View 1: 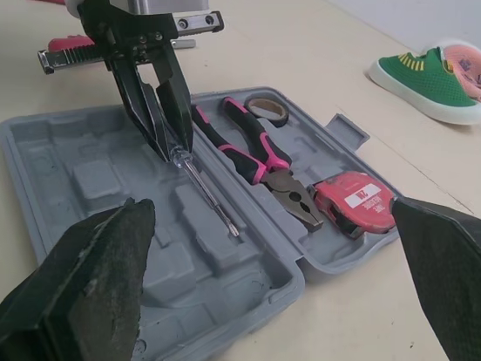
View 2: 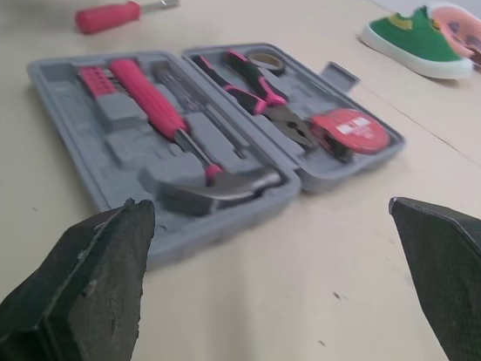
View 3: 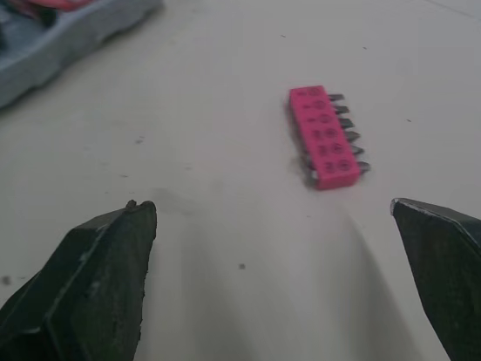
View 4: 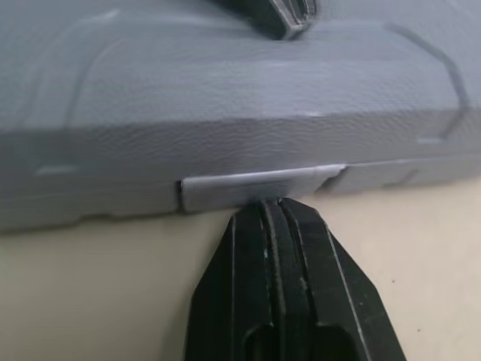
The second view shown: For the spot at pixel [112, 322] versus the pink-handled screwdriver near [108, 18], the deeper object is the pink-handled screwdriver near [108, 18].
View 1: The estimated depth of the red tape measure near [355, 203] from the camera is 9.6 inches.
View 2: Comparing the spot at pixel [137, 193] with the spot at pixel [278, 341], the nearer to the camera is the spot at pixel [278, 341].
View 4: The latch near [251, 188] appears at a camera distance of 3.2 inches.
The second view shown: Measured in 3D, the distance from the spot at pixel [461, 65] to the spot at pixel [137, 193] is 19.8 inches.
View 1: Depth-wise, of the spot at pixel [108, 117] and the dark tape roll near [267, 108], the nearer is the spot at pixel [108, 117].
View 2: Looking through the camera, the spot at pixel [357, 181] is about 10.2 inches away.
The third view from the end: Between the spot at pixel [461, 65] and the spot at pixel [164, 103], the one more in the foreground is the spot at pixel [164, 103].
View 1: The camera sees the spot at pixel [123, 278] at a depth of 2.9 inches.
